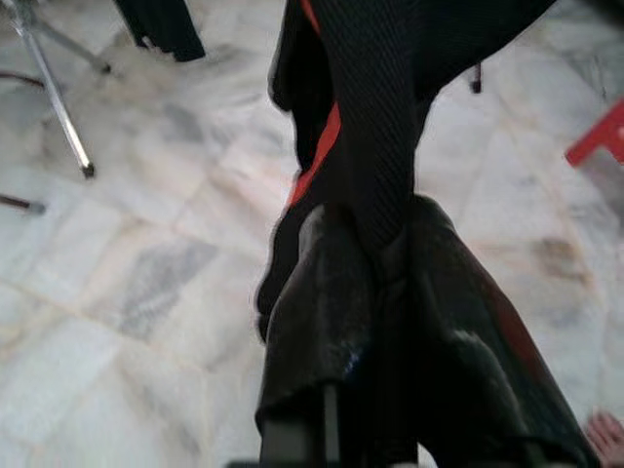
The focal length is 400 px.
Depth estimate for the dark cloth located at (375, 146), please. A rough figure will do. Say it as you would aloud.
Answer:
six centimetres
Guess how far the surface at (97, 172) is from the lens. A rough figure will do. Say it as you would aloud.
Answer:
ninety-nine centimetres
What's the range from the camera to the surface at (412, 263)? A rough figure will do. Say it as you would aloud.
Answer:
six centimetres
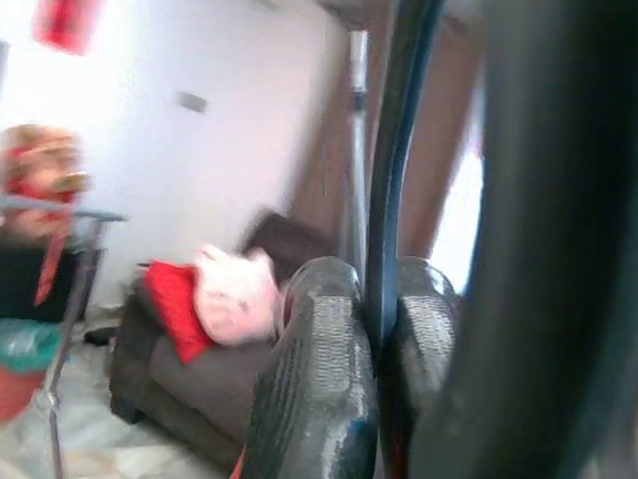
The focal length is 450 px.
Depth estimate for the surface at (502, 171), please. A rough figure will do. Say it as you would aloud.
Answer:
six centimetres
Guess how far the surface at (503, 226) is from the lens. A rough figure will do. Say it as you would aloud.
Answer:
six centimetres
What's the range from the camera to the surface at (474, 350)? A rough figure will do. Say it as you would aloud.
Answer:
seven centimetres
